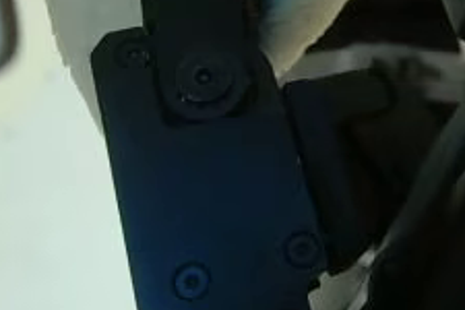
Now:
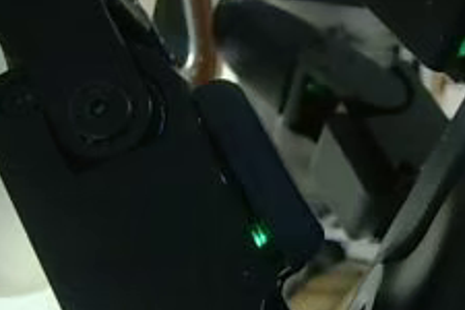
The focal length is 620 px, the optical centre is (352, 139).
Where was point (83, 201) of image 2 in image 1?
moved
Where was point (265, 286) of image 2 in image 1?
on the gripper
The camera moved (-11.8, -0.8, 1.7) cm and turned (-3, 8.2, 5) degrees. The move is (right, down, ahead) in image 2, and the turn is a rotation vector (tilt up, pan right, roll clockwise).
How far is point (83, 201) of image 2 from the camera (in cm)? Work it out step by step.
Same point in image 1: it moved, so can't triangulate
Estimated depth ~ 7.2 cm
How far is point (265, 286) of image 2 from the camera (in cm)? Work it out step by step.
Same point in image 1: it moves with the camera, so can't triangulate
Estimated depth ~ 7.0 cm
